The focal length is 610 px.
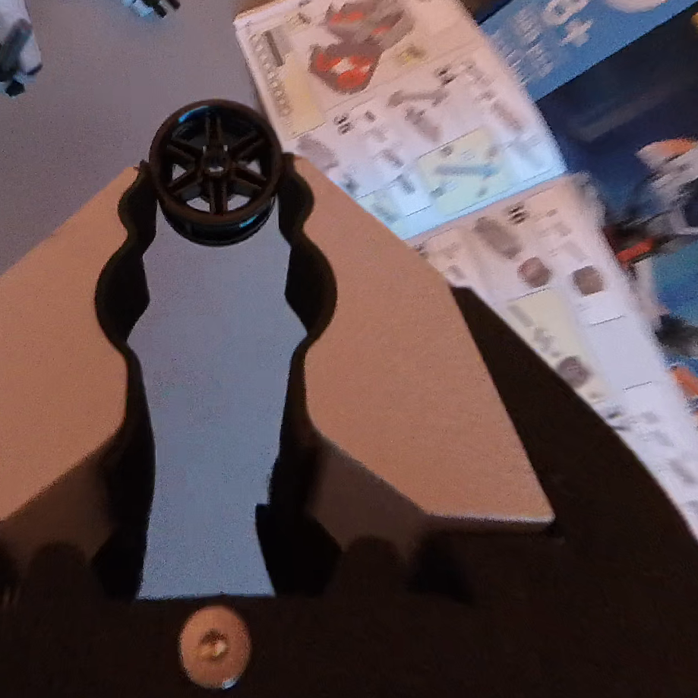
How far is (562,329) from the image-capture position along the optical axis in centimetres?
32.2

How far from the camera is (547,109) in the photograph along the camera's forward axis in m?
0.33

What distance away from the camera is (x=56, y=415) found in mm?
72

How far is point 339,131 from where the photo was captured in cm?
33.0

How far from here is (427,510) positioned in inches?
2.83

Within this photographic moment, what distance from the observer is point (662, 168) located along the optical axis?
12.05 inches
